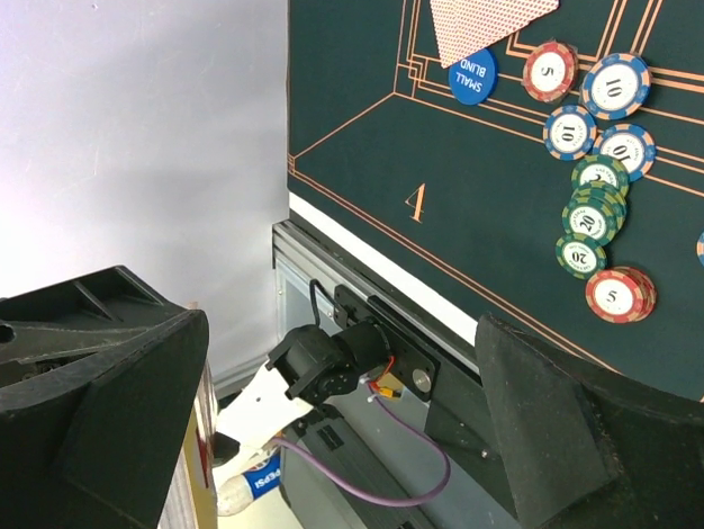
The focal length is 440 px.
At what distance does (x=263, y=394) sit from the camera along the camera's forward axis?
1.657ft

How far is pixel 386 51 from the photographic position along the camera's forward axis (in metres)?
0.450

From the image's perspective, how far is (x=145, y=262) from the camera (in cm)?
65.5

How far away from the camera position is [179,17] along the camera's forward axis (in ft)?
1.730

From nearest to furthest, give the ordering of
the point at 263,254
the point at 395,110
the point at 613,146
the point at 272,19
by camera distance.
1. the point at 613,146
2. the point at 395,110
3. the point at 272,19
4. the point at 263,254

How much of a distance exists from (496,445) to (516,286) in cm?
19.4

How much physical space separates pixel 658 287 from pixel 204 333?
0.310 m

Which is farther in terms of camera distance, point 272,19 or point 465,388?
point 272,19

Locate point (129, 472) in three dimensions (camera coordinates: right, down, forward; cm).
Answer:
(-4.9, 4.5, 9.6)

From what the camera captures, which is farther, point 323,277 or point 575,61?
point 323,277

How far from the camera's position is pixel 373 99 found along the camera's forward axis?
0.485m

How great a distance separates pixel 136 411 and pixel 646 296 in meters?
0.327

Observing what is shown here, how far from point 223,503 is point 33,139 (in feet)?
2.280

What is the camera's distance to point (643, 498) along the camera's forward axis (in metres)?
0.067

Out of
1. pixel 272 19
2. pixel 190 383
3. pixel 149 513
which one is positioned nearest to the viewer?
pixel 149 513

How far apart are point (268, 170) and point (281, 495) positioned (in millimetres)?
637

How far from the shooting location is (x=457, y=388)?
0.510 m

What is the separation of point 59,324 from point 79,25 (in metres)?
0.431

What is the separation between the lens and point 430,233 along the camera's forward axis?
47.5 cm

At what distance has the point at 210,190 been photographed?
0.662 metres

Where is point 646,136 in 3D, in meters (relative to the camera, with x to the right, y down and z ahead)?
(0.192, -0.083, 0.286)

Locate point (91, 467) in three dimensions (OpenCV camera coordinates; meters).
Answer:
(-0.048, 0.038, 0.081)

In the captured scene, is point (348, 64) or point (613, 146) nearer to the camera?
point (613, 146)
